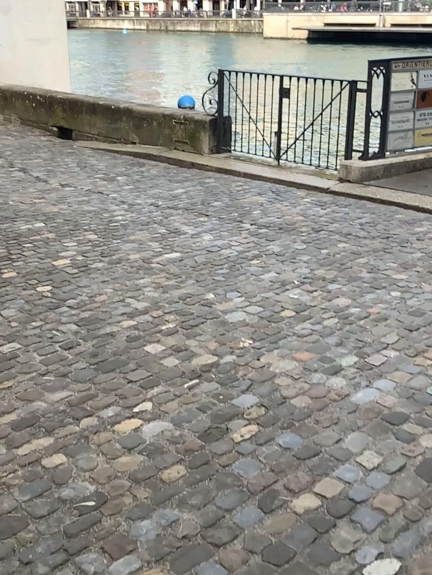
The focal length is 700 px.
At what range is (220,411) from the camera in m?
2.79

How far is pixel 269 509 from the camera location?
2231 mm

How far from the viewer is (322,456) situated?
2496mm

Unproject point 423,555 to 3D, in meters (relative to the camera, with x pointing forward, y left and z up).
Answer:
(2.04, -0.60, -0.77)

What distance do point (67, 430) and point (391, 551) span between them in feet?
4.09

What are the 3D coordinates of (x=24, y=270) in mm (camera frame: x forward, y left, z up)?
(4379, 1192, 107)

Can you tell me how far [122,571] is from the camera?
1986 mm

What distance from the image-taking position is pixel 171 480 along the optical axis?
7.79 feet

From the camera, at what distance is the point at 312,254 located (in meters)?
4.67

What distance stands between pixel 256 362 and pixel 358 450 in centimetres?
78

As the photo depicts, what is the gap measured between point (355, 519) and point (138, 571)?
674 millimetres

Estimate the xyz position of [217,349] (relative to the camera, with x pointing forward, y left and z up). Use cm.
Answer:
(332, -1, -29)

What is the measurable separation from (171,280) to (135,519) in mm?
2146

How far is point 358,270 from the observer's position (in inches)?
172

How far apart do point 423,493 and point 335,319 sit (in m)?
1.43

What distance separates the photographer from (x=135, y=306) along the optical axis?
12.5 feet

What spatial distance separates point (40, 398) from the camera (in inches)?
114
